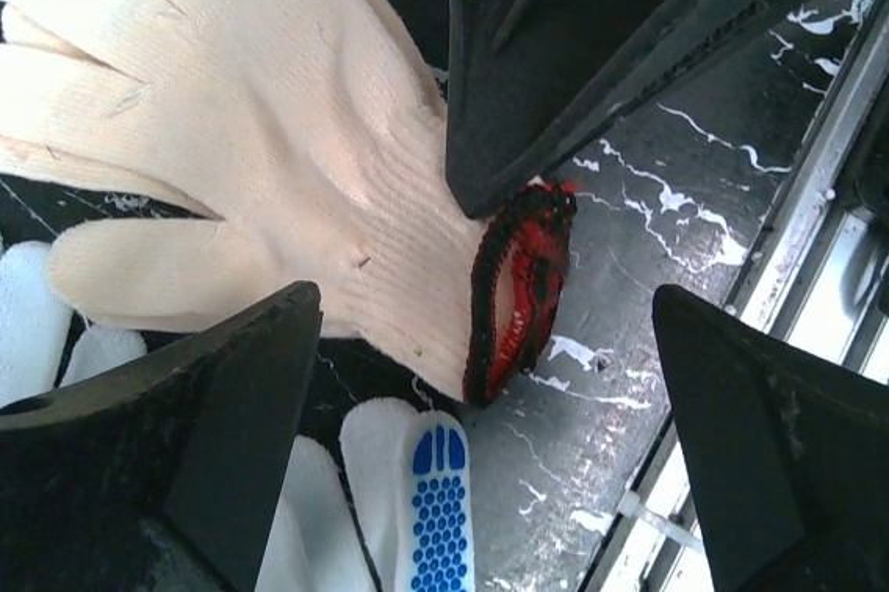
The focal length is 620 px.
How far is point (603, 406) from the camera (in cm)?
21.1
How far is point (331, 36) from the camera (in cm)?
18.0
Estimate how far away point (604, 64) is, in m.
0.100
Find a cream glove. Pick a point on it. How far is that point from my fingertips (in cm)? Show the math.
Where the fingertips would meet: pixel (485, 298), depth ≈ 14.9 cm
Cream glove: pixel (199, 60), depth ≈ 19.6 cm
Ahead = object depth − fingertip depth = 19.6 − 14.9 = 4.7 cm
Right of the fingertips ≈ -9.2 cm
Down from the fingertips ≈ -7.1 cm
Straight-line distance = √(ahead² + right² + down²) = √(4.7² + (-9.2)² + (-7.1)²) = 12.5 cm
